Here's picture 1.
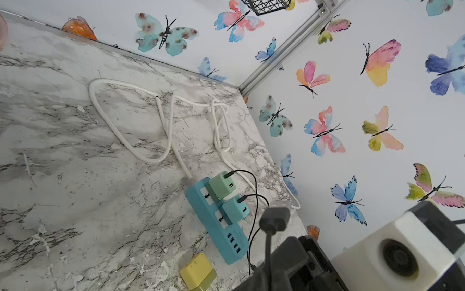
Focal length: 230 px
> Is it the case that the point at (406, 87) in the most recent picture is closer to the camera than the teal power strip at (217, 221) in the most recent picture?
Nope
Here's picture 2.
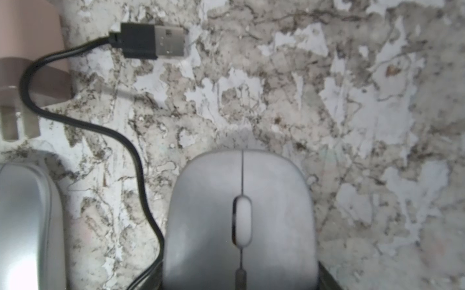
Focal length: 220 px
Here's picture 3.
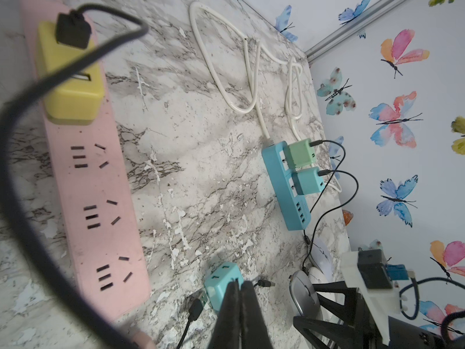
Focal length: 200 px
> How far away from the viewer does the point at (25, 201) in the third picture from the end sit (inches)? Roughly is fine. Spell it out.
Twelve inches
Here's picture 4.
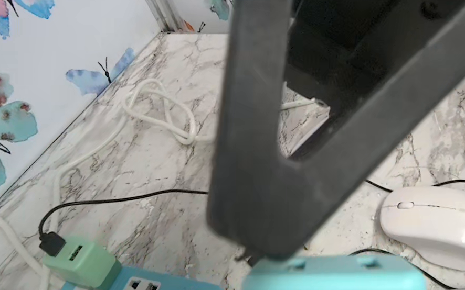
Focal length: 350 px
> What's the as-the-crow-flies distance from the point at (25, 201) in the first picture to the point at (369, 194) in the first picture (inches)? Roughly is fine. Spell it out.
Twenty-nine inches
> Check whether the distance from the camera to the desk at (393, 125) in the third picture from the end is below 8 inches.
Yep
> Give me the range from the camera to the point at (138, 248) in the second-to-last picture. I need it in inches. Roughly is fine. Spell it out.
Six inches
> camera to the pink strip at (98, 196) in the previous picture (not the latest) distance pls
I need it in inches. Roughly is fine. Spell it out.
Six inches
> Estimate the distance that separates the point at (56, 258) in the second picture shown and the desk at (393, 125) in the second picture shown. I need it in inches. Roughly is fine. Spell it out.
Seven inches
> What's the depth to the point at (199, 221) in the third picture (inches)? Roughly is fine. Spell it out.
Nine inches
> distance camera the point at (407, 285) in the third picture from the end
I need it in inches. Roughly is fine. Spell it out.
Four inches
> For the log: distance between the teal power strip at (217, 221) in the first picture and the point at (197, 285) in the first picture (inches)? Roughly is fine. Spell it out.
Four inches
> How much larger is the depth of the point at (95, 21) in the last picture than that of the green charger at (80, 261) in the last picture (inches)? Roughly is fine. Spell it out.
Fourteen inches
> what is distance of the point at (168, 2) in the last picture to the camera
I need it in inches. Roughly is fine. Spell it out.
Thirty-one inches
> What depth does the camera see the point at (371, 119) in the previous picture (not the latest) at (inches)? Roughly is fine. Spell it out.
Twenty-four inches
